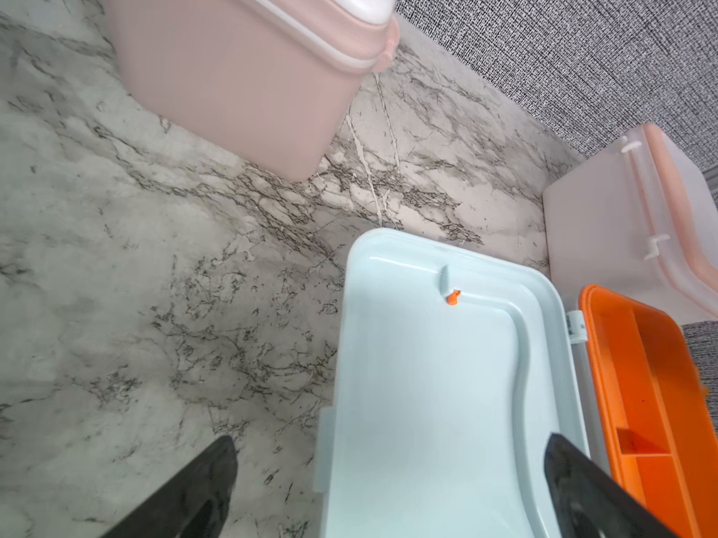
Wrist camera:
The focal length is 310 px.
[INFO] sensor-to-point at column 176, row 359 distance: 8.0 inches
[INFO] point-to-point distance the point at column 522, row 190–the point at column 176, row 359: 18.6 inches
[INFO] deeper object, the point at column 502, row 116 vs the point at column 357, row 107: the point at column 502, row 116
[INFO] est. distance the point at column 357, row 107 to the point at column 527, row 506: 14.4 inches
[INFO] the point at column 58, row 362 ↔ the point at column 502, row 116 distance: 23.3 inches
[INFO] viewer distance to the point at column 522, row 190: 17.8 inches
